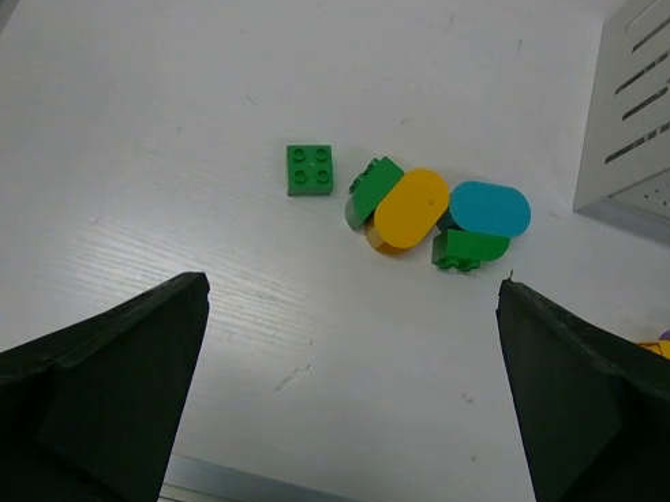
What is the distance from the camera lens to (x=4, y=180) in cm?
36.0

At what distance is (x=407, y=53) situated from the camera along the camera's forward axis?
0.423 metres

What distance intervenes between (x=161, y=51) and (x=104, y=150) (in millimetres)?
85

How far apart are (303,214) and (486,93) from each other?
184 millimetres

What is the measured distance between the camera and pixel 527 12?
0.449 m

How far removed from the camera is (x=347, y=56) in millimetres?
415

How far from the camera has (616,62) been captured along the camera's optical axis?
419mm

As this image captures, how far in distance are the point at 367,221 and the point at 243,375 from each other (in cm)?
13.4

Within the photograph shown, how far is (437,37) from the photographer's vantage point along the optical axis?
43.1 cm

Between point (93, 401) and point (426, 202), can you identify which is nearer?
point (93, 401)

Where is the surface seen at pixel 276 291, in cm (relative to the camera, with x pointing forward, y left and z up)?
(37.4, 4.0, -2.7)

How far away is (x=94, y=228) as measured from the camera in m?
0.363

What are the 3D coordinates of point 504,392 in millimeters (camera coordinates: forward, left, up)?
(385, -123, -102)

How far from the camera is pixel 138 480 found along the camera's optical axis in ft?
0.371

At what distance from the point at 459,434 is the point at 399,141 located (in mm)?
219

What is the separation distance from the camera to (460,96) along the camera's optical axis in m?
0.424

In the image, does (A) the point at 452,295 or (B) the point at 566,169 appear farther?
(B) the point at 566,169

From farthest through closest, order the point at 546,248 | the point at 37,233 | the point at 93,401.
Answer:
the point at 546,248, the point at 37,233, the point at 93,401

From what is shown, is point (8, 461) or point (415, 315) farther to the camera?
point (415, 315)

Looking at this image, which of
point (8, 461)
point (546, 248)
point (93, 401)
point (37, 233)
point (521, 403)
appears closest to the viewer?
point (8, 461)

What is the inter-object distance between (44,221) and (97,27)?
14.5 centimetres

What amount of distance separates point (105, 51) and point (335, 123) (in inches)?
6.73

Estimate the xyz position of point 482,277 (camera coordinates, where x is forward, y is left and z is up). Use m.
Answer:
(0.398, -0.111, -0.020)
